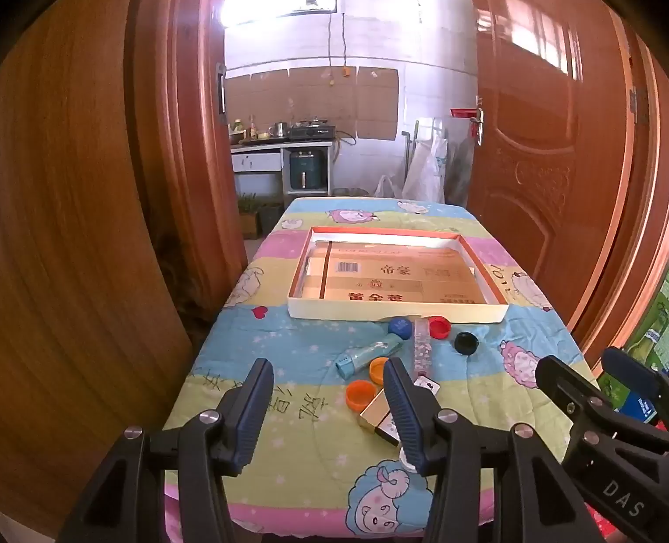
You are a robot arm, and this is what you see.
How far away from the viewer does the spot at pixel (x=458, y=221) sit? 0.668 m
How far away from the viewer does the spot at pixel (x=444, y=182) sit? 1.738 m
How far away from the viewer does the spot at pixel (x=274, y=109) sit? 1.951 m
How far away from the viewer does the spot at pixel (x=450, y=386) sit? 0.247 m
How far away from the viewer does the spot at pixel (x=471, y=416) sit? 0.214 m
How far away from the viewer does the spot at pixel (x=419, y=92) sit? 1.812 m
